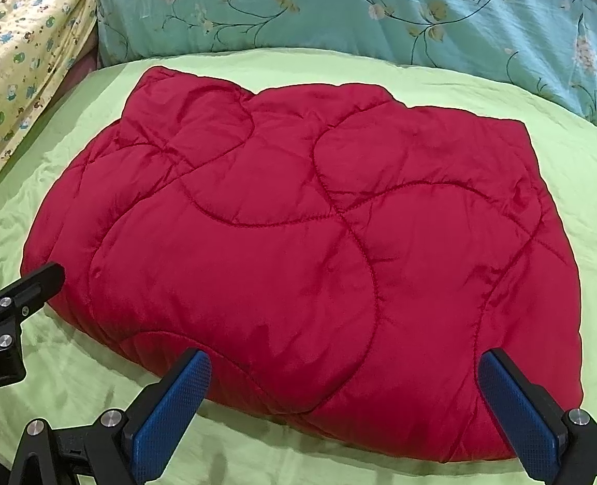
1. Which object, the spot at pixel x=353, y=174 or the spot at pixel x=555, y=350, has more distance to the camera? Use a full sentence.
In this photo, of the spot at pixel x=353, y=174 and the spot at pixel x=555, y=350, the more distant one is the spot at pixel x=353, y=174.
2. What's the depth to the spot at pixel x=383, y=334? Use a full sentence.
The spot at pixel x=383, y=334 lies at roughly 156 millimeters from the camera.
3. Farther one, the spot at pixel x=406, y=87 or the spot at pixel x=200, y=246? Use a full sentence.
Between the spot at pixel x=406, y=87 and the spot at pixel x=200, y=246, the one lying at greater depth is the spot at pixel x=406, y=87.
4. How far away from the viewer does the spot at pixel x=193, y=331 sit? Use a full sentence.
In camera coordinates, the spot at pixel x=193, y=331 has a depth of 166 millimeters.
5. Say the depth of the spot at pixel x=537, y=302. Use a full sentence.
The camera sees the spot at pixel x=537, y=302 at a depth of 154 millimeters.
